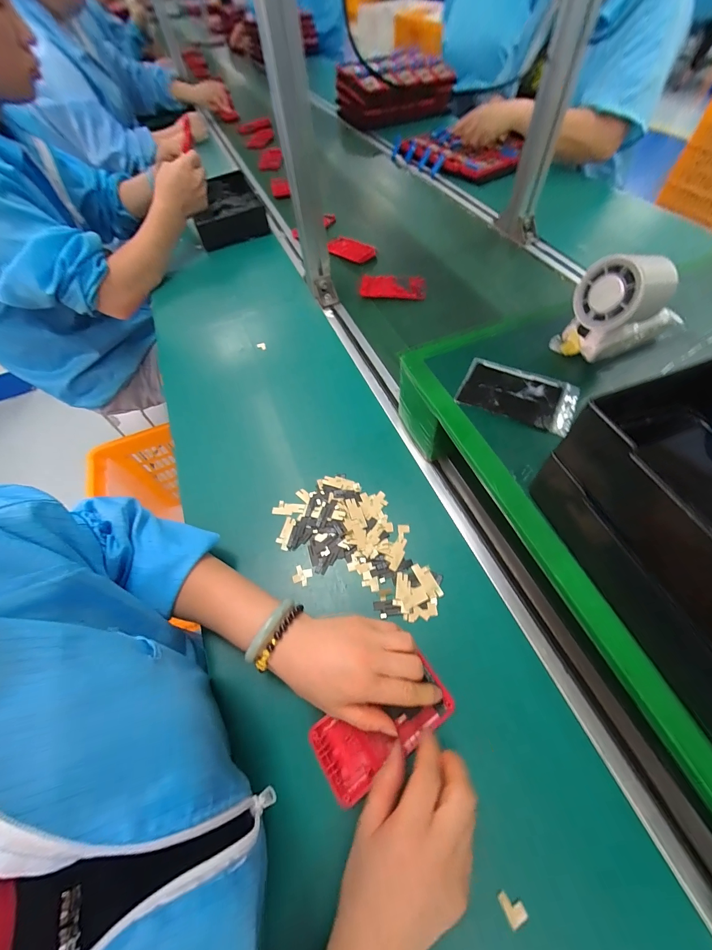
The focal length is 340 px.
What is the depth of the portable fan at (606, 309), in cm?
35.1
